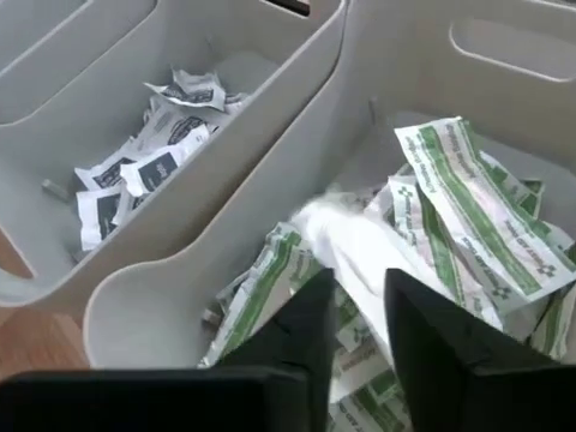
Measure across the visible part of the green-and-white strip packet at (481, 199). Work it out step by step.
Actual size ≈ 8.3 cm
Endpoints: (431, 123), (544, 296)
Size in pixels = √((544 - 431)² + (296 - 123)²) = 207 px
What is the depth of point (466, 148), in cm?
16.9
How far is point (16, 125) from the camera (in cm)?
21.3
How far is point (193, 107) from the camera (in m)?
0.245
